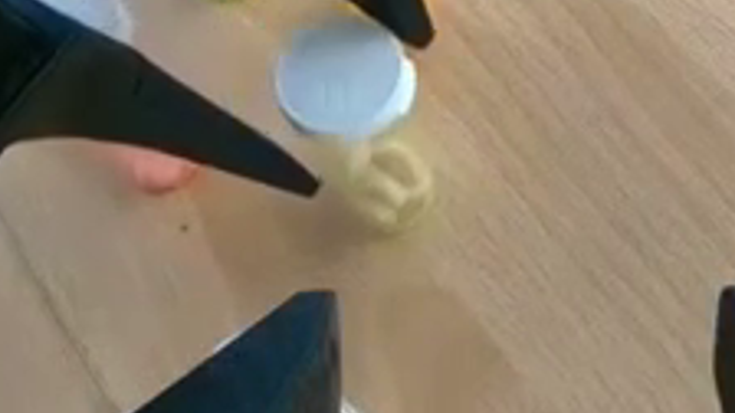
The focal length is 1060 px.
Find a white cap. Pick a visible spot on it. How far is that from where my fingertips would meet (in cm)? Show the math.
Where the fingertips would meet: at (546, 330), depth ≈ 10.9 cm
White cap: at (346, 70), depth ≈ 20.5 cm
Forward = object depth - fingertip depth = 20.5 - 10.9 = 9.6 cm
Right of the fingertips ≈ -2.9 cm
Down from the fingertips ≈ -3.4 cm
Straight-line distance = √(forward² + right² + down²) = √(9.6² + (-2.9)² + (-3.4)²) = 10.6 cm
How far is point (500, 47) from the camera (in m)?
0.282
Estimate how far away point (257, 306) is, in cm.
25.7
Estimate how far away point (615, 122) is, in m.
0.269
